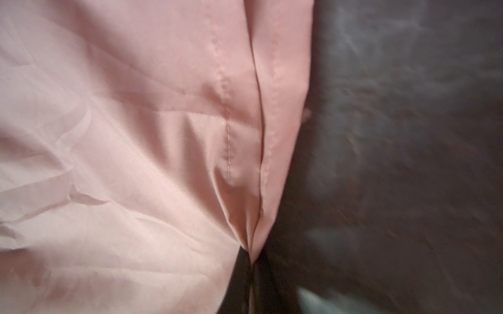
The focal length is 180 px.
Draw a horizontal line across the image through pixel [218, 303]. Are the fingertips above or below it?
Above
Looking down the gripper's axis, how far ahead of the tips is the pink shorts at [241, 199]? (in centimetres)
About 1.5 cm
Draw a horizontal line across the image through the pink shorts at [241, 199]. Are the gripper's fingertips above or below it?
Below
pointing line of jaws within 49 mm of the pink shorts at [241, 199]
Yes
